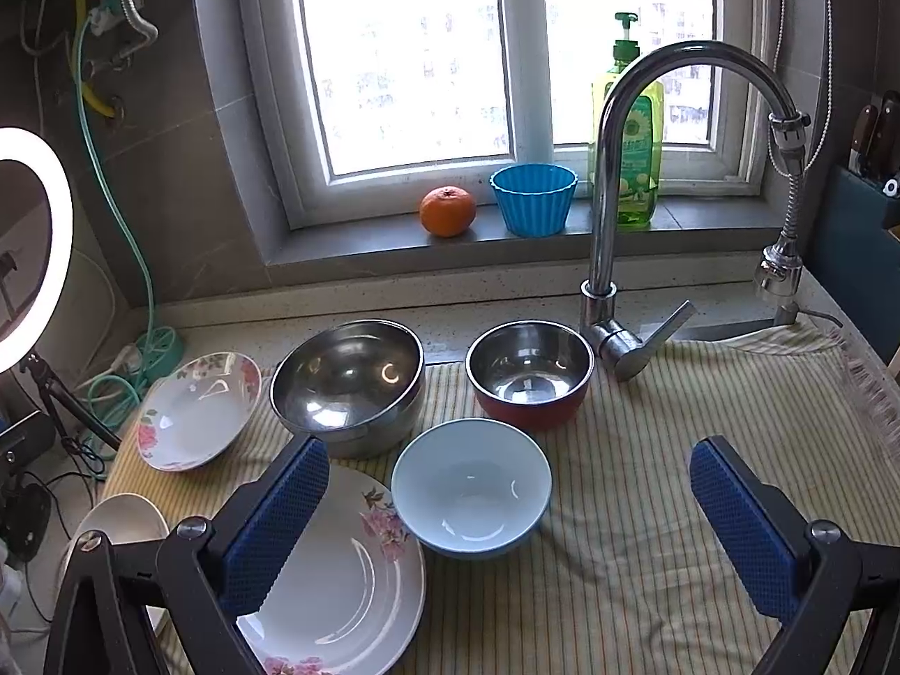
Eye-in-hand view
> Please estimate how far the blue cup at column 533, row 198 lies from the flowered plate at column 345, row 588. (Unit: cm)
44.8 centimetres
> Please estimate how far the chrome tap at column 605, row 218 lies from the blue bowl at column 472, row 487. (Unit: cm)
25.2 centimetres
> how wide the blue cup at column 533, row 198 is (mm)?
94 millimetres
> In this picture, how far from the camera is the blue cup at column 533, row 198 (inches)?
19.9 inches
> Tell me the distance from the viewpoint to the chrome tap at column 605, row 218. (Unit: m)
0.371 metres
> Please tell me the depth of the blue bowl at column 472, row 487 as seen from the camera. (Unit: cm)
30.5 centimetres
